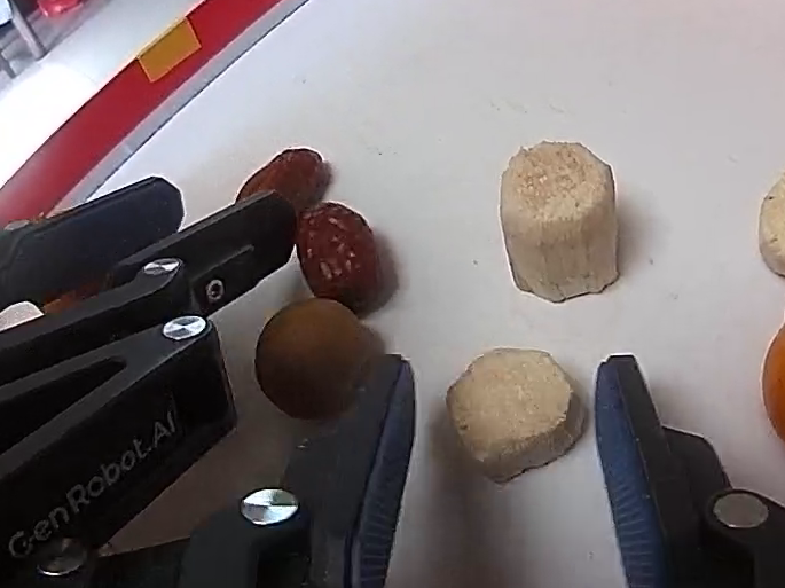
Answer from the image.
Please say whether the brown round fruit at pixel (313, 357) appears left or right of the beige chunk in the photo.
Left.
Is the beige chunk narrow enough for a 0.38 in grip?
Nope.
